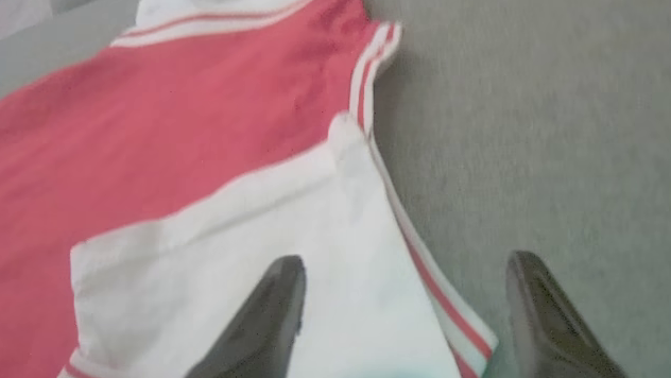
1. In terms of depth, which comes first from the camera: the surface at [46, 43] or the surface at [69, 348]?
the surface at [69, 348]
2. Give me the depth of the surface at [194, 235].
22.0 cm
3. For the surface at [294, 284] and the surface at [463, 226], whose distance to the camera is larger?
the surface at [463, 226]
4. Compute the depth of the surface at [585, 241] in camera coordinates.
17.1 cm
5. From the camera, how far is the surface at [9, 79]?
41.0 cm
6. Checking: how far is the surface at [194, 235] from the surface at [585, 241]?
15.1 cm
